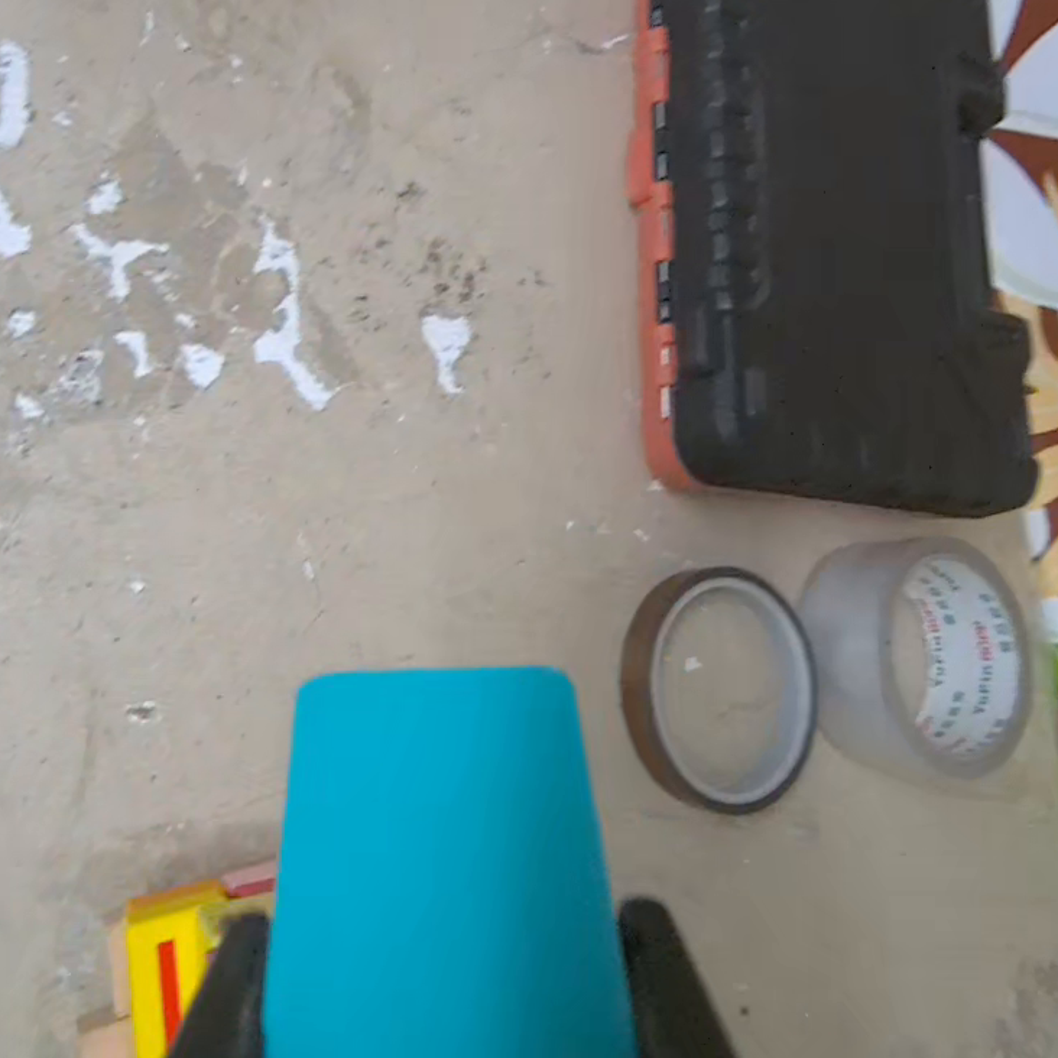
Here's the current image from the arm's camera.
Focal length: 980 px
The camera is 337 mm above the floor.
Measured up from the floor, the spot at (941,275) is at 58 mm.
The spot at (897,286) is 58 mm above the floor.
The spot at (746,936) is 0 mm above the floor.
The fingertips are 243 mm off the floor.
